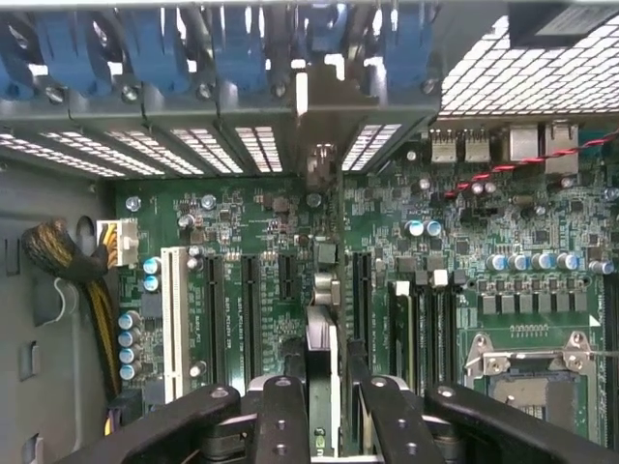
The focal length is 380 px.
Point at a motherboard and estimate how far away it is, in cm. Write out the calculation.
Pixel: (471, 287)
Opposite edges: (119, 274), (608, 296)
Size in the image = √((608 − 119)² + (296 − 274)²) = 489 px
Actual size ≈ 27.8 cm
Distance = focal length × actual size / size in the image = 380 × 27.8 / 489 = 21.6 cm
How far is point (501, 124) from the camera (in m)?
0.184
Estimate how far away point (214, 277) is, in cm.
20.7
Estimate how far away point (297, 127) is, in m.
0.121
